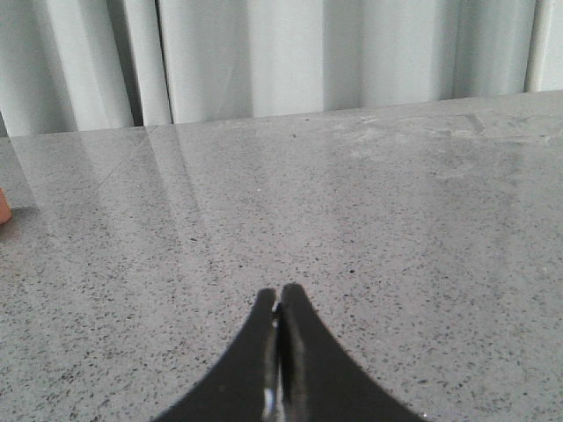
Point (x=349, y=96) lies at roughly 66.4 centimeters from the camera.
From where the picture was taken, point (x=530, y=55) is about 63.5 centimeters away.
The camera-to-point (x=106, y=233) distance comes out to 35.6 centimeters.
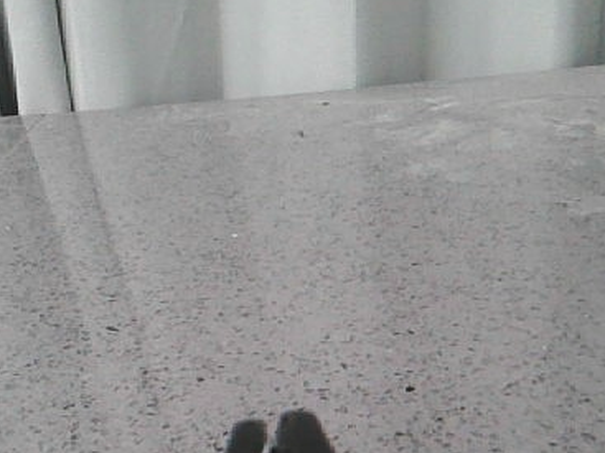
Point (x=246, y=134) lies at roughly 56.8 centimeters from the camera.
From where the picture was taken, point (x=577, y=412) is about 26.1 centimeters away.
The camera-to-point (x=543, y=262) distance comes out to 35.8 centimeters.
